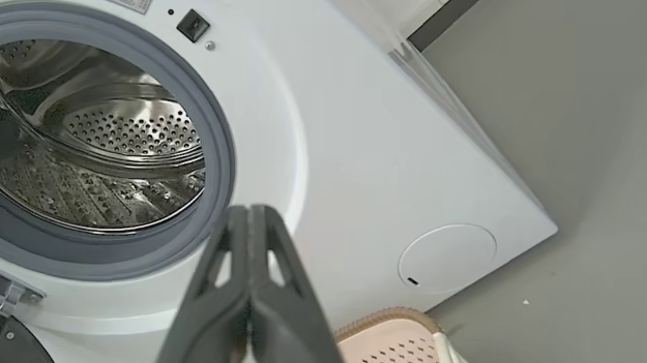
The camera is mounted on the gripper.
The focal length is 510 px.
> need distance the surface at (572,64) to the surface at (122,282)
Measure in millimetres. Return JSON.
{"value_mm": 707}
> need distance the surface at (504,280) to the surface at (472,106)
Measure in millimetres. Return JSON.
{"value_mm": 342}
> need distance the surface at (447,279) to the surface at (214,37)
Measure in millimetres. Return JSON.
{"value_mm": 405}
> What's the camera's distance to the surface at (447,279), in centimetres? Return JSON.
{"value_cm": 65.3}
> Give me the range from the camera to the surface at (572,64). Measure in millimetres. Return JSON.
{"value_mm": 807}
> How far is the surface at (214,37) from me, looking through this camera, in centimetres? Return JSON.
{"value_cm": 44.9}
